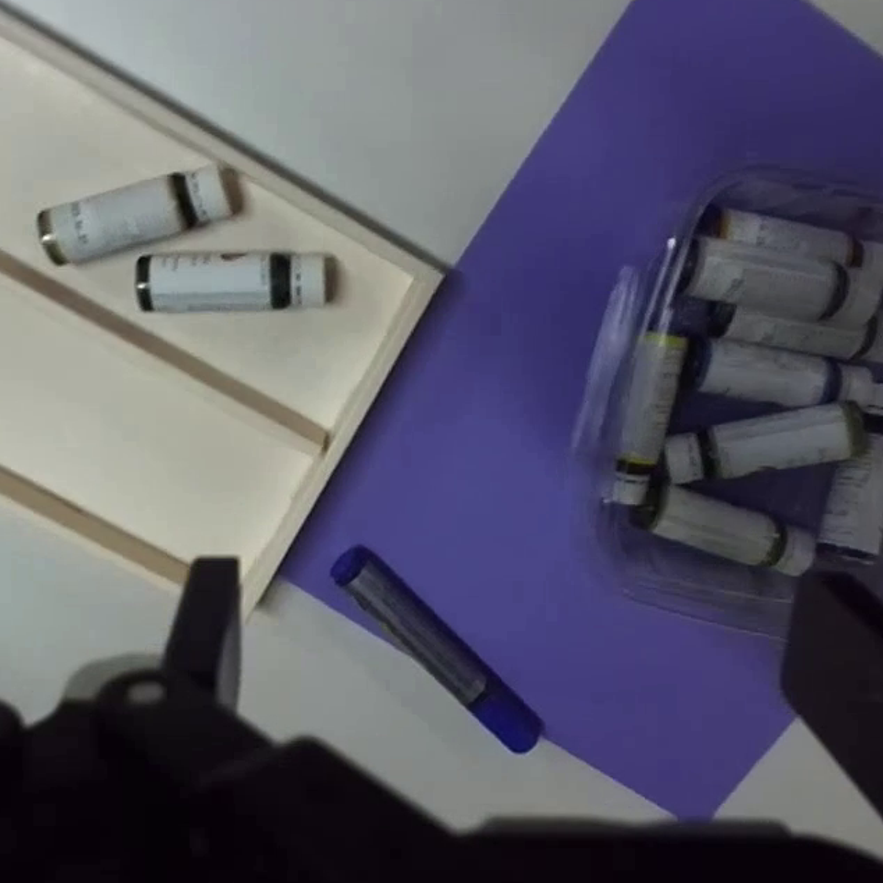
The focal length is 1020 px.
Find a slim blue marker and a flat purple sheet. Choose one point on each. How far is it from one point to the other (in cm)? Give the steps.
Slim blue marker: pixel (433, 645), depth ≈ 46.8 cm
Flat purple sheet: pixel (499, 439), depth ≈ 46.1 cm
Difference in the image plane ≈ 9.8 cm
Depth difference = 46.8 − 46.1 = 0.7 cm
Distance = √(difference in the image plane² + depth difference²) = √(9.8² + 0.7²) = 9.8 cm
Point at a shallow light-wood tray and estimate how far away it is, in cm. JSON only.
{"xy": [73, 425], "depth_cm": 45.8}
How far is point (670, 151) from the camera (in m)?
0.431
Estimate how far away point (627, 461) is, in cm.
43.9
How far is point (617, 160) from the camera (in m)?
0.432
